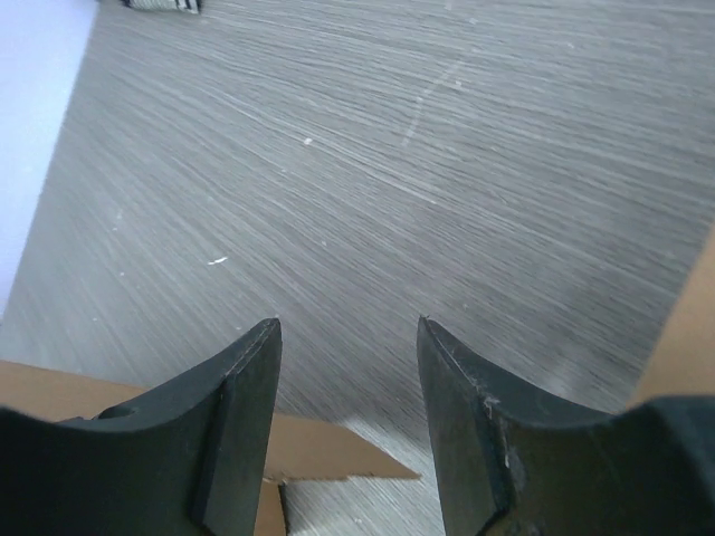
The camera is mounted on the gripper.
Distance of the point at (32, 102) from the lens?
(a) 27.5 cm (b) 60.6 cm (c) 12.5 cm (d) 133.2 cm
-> b
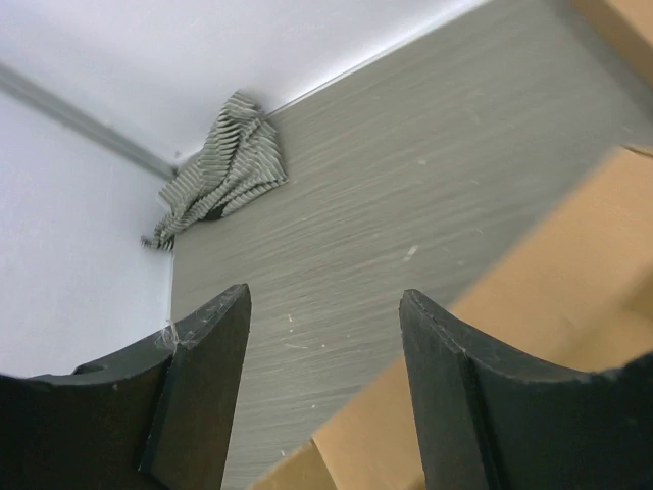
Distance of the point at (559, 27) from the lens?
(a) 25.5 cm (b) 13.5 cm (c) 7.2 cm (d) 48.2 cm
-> d
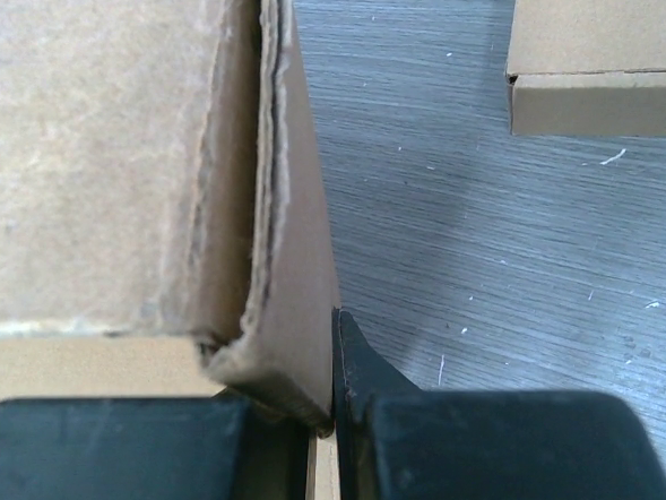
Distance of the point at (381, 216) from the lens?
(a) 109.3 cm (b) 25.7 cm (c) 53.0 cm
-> b
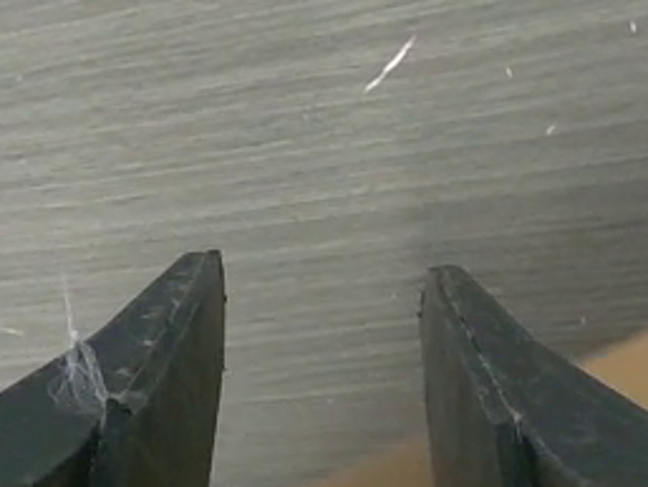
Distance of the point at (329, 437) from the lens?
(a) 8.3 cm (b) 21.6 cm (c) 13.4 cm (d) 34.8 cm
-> d
